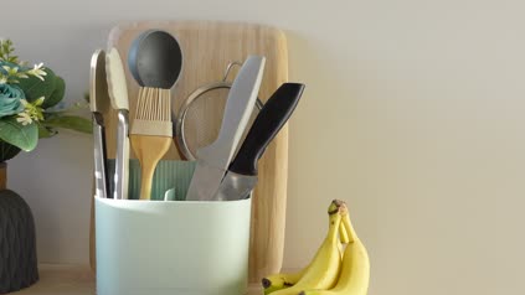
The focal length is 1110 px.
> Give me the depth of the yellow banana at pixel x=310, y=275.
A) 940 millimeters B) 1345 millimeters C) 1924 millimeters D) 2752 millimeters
B
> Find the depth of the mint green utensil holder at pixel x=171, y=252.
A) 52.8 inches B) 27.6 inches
A
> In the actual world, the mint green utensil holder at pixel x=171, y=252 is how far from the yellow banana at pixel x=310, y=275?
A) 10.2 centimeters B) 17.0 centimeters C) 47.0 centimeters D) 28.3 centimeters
B
